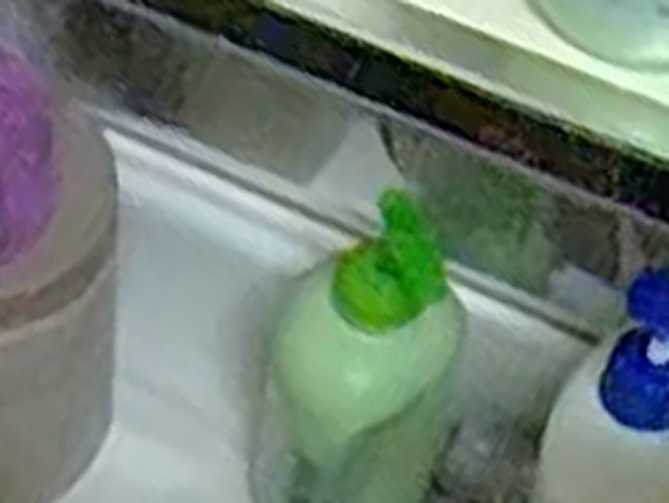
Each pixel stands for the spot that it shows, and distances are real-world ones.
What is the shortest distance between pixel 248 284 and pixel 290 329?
84 mm

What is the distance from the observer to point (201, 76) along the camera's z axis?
820mm

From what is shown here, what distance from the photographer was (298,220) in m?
0.712

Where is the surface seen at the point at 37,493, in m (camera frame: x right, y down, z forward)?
(-0.119, 0.097, 0.705)

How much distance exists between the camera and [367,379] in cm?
62.2

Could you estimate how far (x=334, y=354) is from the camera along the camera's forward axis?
61.8 centimetres

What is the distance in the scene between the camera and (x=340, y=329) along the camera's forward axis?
61.5 centimetres

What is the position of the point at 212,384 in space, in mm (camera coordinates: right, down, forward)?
(-50, 54, 715)

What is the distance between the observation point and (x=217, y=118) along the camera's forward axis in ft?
2.679

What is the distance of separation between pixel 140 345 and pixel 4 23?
6.70 inches

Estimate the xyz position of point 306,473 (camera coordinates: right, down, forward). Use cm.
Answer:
(-1.0, 8.1, 64.2)

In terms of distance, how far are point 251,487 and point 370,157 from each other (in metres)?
0.203

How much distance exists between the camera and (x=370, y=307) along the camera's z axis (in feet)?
1.980

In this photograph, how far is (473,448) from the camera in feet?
2.260

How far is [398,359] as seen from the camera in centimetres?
62.1
